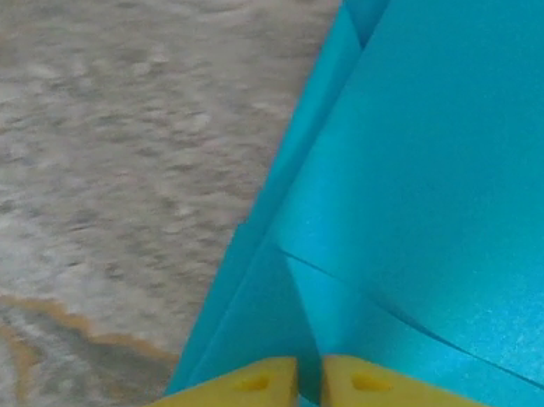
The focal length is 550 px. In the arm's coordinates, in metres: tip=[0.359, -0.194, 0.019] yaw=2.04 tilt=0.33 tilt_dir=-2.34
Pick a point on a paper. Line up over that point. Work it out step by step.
Paper: pixel (518, 123)
Going straight down, the gripper lands at: (308, 386)
Offset right in the image ~ 0.031 m
Offset up in the image ~ 0.044 m
Image right, in the arm's axes = (cos(yaw), sin(yaw)) = (cos(2.04), sin(2.04)) = (-0.452, 0.892)
Image up, in the arm's axes = (-sin(yaw), cos(yaw)) = (-0.892, -0.452)
Move = offset right * image right + offset up * image up = 0.031 * (-0.452, 0.892) + 0.044 * (-0.892, -0.452) = (-0.053, 0.008) m
Goal = tip + move = (0.359, -0.194) + (-0.053, 0.008) = (0.306, -0.186) m
Distance to move = sqrt((-0.053)**2 + 0.008**2) = 0.054 m
Already lined up (within 0.02 m)? 0.054 >= 0.02, so no
